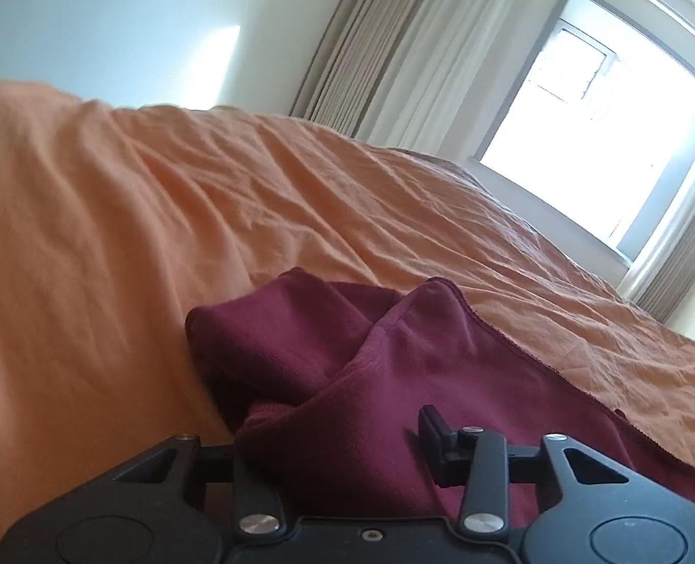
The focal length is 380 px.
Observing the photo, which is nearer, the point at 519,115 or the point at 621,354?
the point at 621,354

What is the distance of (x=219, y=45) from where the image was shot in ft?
5.443

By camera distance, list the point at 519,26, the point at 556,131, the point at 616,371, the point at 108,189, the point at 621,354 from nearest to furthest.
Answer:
1. the point at 108,189
2. the point at 616,371
3. the point at 621,354
4. the point at 519,26
5. the point at 556,131

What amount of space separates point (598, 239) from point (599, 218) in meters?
0.589

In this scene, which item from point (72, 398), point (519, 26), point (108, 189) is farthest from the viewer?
point (519, 26)

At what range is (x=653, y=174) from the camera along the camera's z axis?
2.448 metres

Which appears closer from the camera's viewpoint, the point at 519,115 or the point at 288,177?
the point at 288,177

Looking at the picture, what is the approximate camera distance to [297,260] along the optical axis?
299 millimetres

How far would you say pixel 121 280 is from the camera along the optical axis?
160 mm

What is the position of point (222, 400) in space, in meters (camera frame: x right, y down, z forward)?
(-0.047, 0.043, 0.132)

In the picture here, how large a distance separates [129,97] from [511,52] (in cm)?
235.2

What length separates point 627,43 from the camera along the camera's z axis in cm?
198.3

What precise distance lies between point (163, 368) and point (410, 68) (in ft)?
9.055

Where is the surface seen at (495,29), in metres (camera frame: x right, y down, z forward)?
(0.965, -1.779, 2.070)

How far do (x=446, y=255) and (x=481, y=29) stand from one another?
2.470 m

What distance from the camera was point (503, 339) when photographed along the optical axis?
269mm

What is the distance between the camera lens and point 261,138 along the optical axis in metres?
0.460

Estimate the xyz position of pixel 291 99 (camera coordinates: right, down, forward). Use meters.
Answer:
(-0.433, -1.371, 2.614)

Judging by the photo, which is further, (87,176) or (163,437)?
(87,176)

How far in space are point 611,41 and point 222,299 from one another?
3590 millimetres

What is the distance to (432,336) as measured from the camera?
0.232m

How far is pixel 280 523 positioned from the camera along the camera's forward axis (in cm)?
5.8

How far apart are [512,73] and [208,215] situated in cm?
270.5
